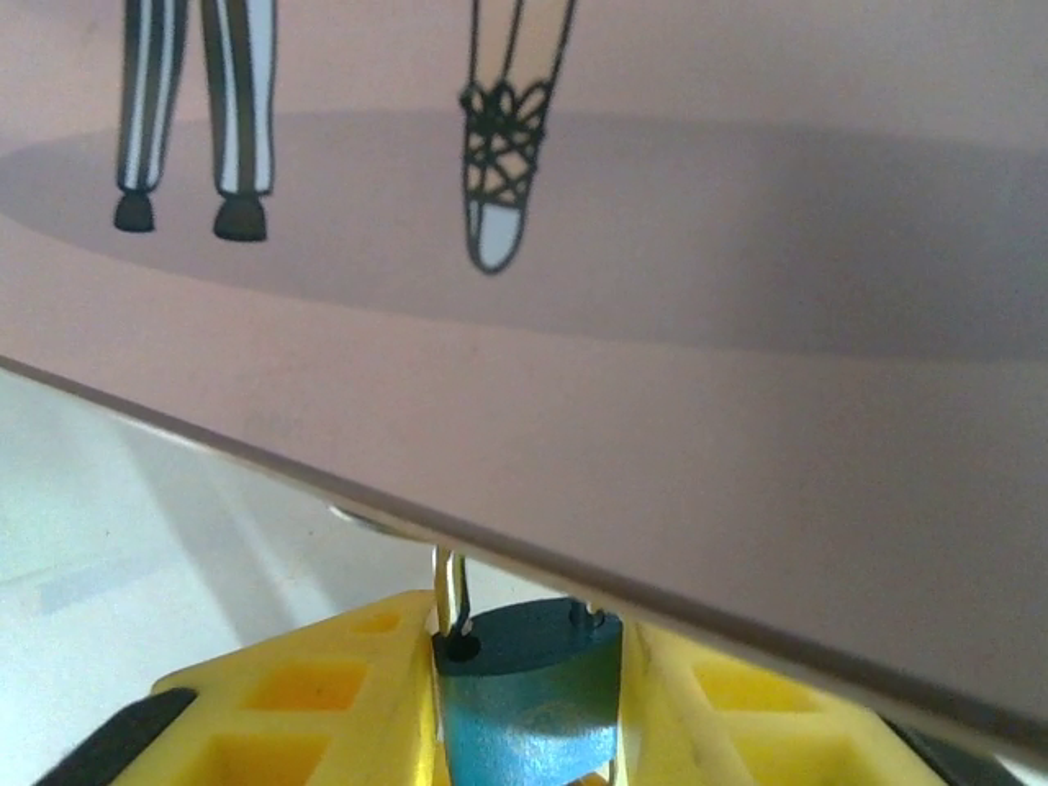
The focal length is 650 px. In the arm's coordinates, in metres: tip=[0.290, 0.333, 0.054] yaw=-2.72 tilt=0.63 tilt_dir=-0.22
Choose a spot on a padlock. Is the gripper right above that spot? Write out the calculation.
Padlock: at (529, 672)
Where the gripper would land: (530, 623)
Offset right in the picture ≈ 0.008 m
Offset up in the picture ≈ 0.002 m
Picture right, in the arm's axes = (cos(yaw), sin(yaw)) = (cos(-2.72), sin(-2.72)) = (-0.912, -0.409)
Picture up, in the arm's axes = (-sin(yaw), cos(yaw)) = (0.409, -0.912)
Move = offset right · picture right + offset up · picture up = 0.008 · (-0.912, -0.409) + 0.002 · (0.409, -0.912) = (-0.006, -0.005) m
Goal = tip + move = (0.290, 0.333) + (-0.006, -0.005) = (0.284, 0.328) m
Distance to move = √((-0.006)² + (-0.005)²) = 0.008 m
Lined up (within 0.02 m)? 0.008 < 0.02, so yes
